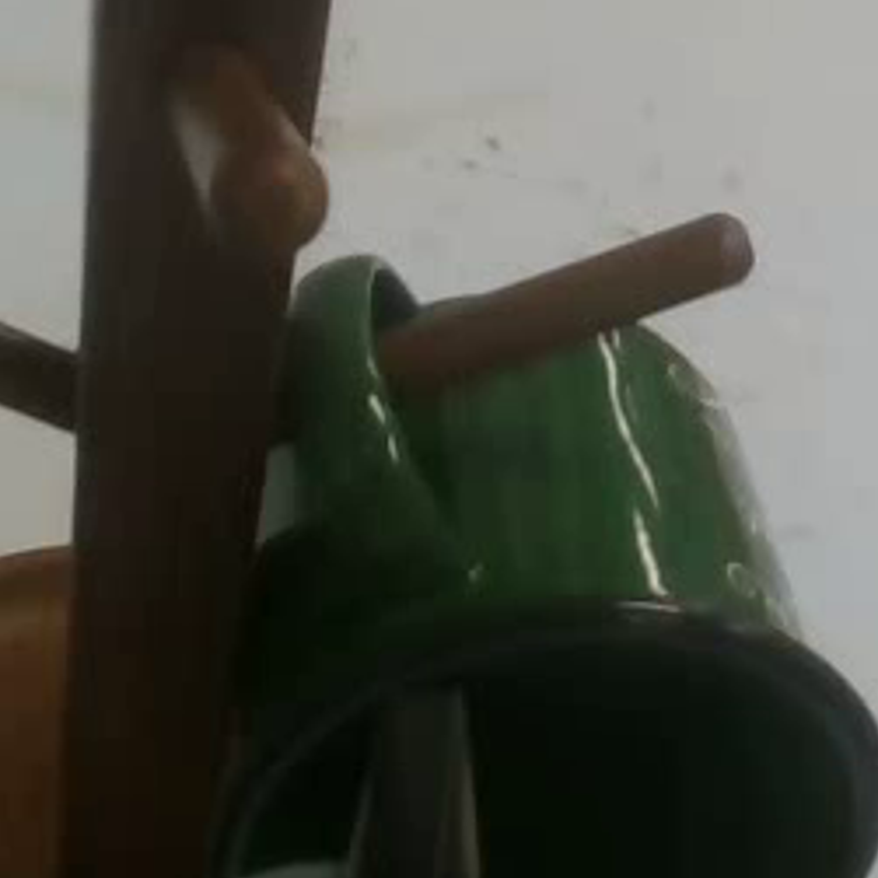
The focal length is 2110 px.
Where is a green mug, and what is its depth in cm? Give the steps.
Pixel: (533, 533)
Edges: (262, 566), (872, 723)
Span in pixels = √((872 − 262)² + (723 − 566)²) = 630 px
Actual span ≈ 8.2 cm
Depth = focal length × actual span ÷ span in pixels = 2110 × 8.2 ÷ 630 = 27.5 cm
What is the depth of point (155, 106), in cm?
21.8
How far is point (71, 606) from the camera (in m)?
0.278
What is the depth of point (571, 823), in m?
0.309
